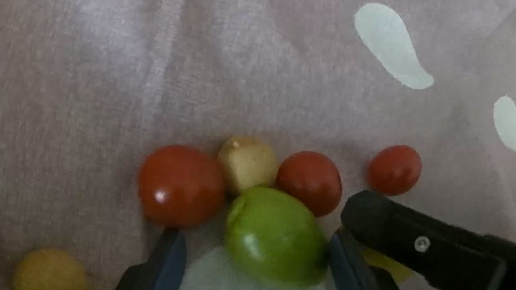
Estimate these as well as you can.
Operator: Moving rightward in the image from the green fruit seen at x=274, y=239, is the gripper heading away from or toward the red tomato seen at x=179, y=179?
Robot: away from
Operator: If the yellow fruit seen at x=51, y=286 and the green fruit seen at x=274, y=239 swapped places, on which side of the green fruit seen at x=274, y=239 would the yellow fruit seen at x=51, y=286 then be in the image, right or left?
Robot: right
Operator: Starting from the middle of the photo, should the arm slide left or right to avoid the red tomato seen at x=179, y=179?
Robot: right
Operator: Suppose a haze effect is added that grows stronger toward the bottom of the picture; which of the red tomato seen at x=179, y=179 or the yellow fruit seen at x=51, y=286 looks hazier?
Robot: the yellow fruit
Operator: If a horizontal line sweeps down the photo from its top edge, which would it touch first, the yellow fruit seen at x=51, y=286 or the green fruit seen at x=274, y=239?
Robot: the green fruit
